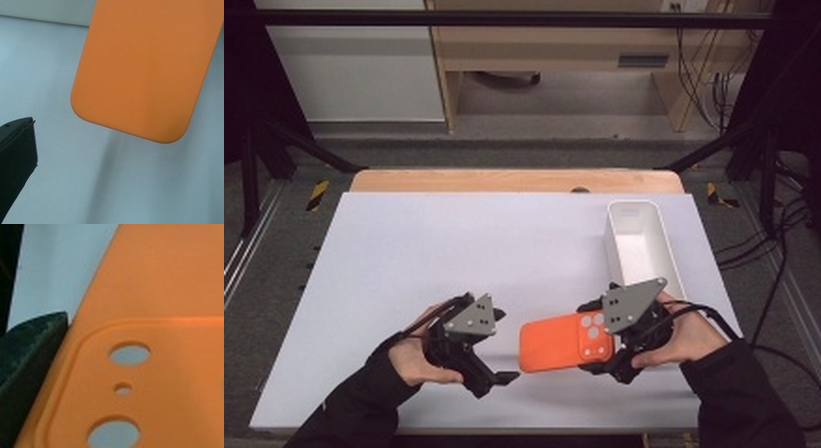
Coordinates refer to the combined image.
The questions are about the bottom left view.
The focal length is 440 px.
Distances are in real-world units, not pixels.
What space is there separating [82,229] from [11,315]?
65mm

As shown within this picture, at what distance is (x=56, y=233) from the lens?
25.9 cm

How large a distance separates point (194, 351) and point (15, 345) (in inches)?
1.25

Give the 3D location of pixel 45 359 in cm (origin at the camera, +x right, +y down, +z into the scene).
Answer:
(-1.2, 0.4, 8.3)

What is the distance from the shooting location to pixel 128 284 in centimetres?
10.2

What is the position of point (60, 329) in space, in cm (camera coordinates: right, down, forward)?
(-1.0, -0.2, 9.1)

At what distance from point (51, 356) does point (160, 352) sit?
2.1 cm

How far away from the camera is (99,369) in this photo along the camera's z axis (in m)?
0.078

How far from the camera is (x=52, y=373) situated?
8.1cm

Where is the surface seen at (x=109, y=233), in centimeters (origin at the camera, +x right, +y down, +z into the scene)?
(-0.1, -6.1, 25.9)

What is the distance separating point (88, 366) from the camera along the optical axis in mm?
79

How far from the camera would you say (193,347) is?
3.15 inches

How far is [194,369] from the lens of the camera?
75 millimetres

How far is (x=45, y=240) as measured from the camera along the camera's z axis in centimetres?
25.7

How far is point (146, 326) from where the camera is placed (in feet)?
0.284

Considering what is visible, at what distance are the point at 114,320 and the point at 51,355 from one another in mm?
14

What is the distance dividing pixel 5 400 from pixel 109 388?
0.053 feet
